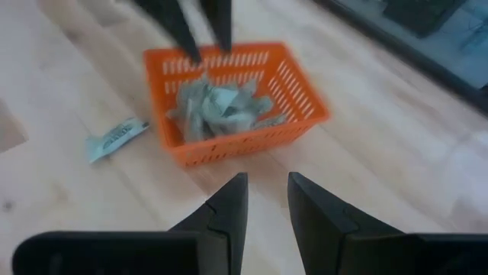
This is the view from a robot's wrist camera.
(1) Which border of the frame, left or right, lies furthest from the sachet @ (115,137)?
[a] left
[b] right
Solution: b
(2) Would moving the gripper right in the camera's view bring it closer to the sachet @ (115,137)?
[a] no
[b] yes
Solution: a
